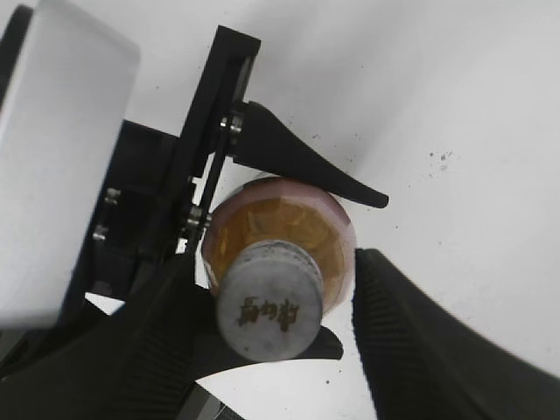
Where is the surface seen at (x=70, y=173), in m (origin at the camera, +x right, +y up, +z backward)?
(-0.045, 0.004, -0.092)

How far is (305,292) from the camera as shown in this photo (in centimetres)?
12.0

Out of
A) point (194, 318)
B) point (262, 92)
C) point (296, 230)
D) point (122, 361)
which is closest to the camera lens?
point (122, 361)

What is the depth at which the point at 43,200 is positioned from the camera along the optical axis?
0.091m

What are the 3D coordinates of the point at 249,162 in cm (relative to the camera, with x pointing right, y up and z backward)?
(-1.3, 1.3, -17.6)

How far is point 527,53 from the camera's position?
1.066 feet

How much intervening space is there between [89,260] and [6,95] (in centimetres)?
7.7

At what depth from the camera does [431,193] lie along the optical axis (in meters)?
0.336

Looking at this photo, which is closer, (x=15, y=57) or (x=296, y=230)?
(x=15, y=57)

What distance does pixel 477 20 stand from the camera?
1.052 feet

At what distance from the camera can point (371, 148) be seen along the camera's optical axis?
1.084 feet

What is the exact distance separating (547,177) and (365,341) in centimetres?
29.8

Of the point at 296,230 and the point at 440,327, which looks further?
the point at 296,230

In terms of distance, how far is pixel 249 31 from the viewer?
0.317m

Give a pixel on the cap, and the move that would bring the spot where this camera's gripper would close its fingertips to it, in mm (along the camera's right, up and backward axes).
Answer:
(268,311), offset (-3, -8, 1)

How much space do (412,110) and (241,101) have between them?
193 millimetres

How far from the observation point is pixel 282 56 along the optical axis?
0.320 m

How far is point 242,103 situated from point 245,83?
0.013m
